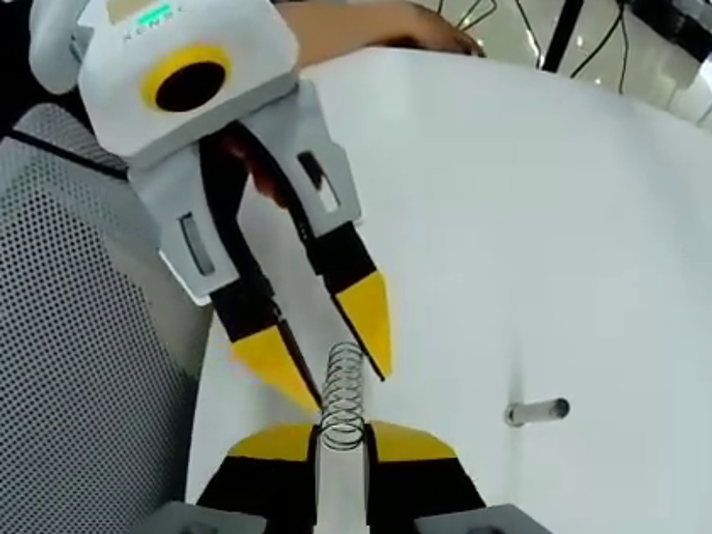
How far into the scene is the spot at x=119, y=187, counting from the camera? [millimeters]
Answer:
187
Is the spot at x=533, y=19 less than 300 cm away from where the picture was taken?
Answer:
Yes
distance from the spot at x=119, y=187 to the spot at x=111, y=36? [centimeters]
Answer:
15.0
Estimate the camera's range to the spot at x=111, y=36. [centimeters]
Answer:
6.3
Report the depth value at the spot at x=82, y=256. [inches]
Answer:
6.4
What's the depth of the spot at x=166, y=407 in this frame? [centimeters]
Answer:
21.6
